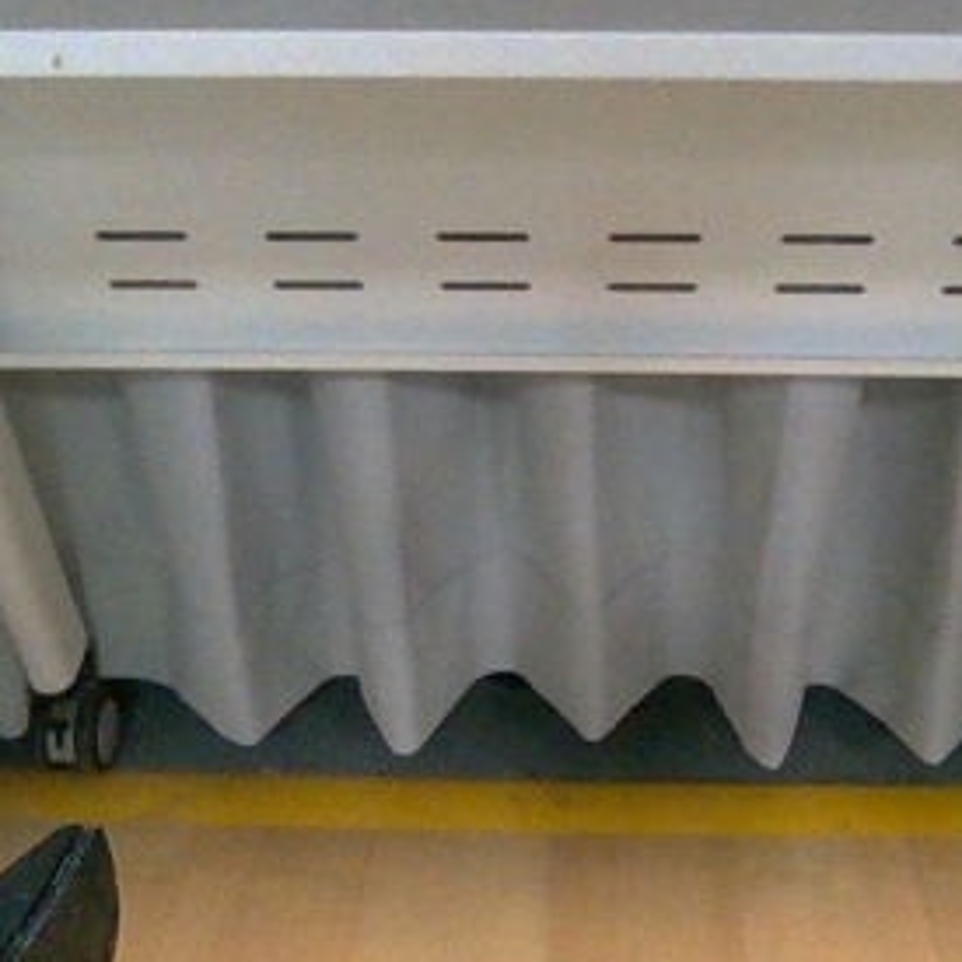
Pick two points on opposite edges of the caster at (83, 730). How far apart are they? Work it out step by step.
Physical size: about 6.1 cm
Edge pixels: (83, 680), (83, 771)
Apparent size = 771 - 680 = 91 px
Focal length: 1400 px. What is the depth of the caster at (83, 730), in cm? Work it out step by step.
Depth = focal length * physical size / apparent size = 1400 * 6.1 / 91 = 93.8 cm
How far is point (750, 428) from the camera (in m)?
0.819
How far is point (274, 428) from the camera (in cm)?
81.8
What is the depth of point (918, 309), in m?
0.752
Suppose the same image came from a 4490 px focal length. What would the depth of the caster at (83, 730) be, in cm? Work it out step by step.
Depth = focal length * physical size / apparent size = 4490 * 6.1 / 91 = 301.0 cm
